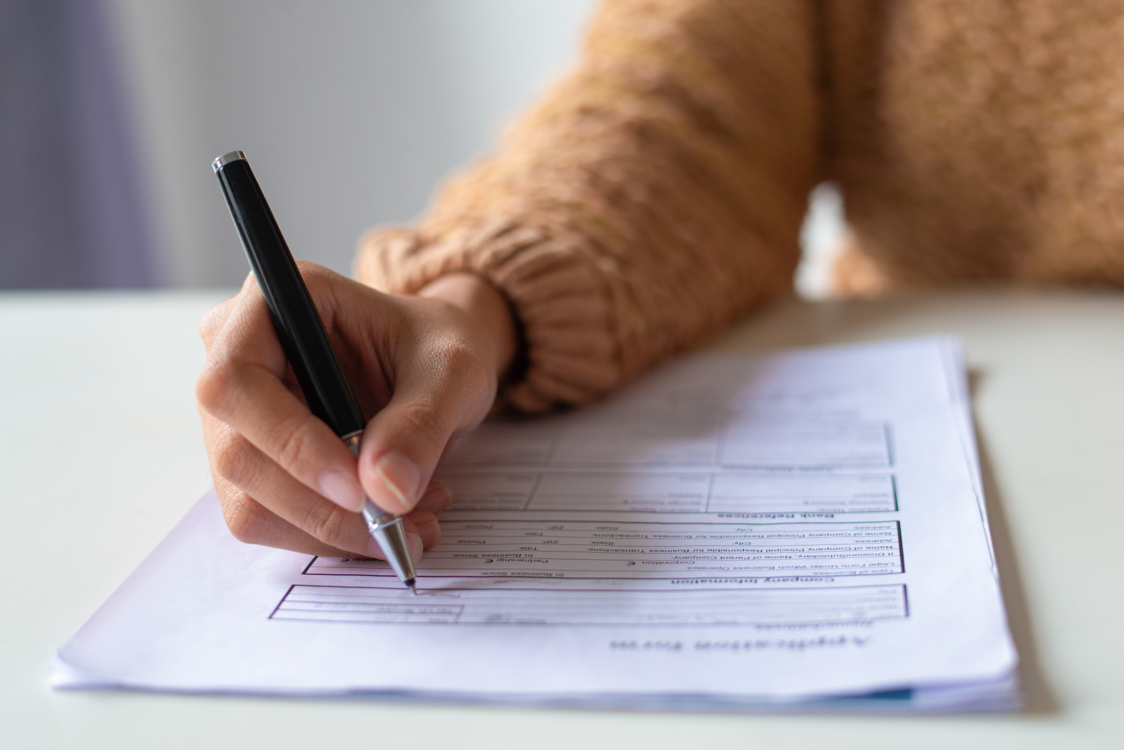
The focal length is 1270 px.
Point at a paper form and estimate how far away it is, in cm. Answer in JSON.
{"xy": [630, 562], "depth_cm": 29.8}
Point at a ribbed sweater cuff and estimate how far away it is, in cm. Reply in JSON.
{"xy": [532, 293], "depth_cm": 38.7}
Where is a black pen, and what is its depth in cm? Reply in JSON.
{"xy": [302, 337], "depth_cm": 29.5}
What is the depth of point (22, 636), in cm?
29.3
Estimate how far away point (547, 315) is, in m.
0.390
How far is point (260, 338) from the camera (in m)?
0.294
